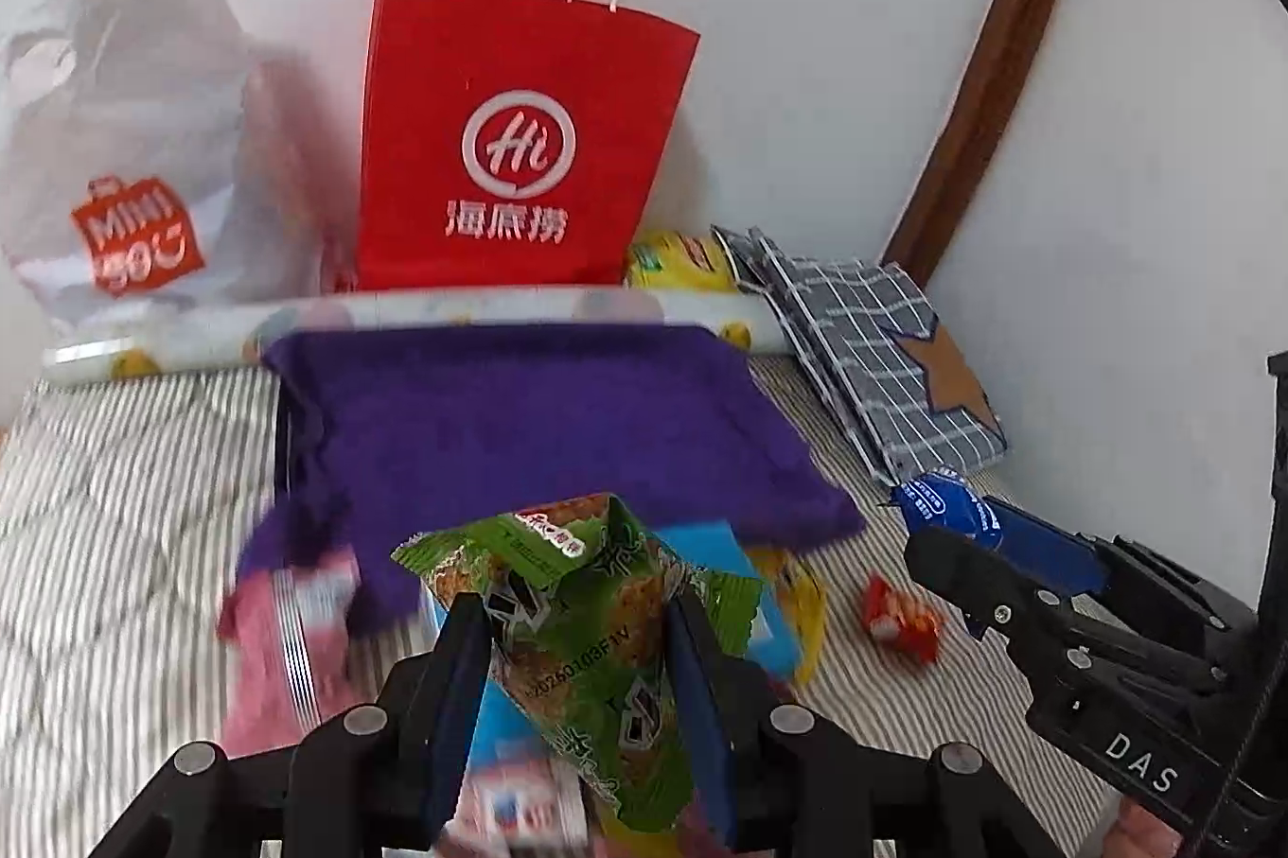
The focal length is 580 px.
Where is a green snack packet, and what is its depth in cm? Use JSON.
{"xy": [573, 580], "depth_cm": 11.0}
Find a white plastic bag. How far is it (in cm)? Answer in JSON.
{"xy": [147, 191], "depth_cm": 26.8}
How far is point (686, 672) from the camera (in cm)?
9.9
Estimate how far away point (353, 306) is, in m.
0.379
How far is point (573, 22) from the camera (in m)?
0.314
